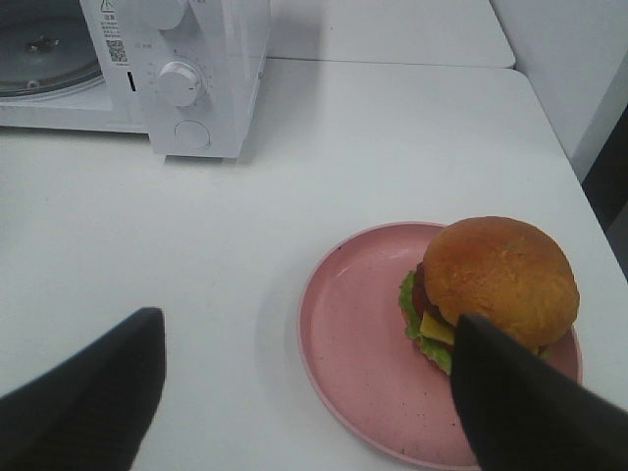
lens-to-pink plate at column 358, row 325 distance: 38.3 centimetres
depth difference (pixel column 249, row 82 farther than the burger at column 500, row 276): 22.4 centimetres
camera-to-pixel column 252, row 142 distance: 54.2 centimetres
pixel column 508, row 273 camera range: 30.8 centimetres
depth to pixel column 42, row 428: 6.7 centimetres
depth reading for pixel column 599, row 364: 37.0 centimetres
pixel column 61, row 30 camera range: 61.1 centimetres
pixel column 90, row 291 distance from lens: 40.7 centimetres
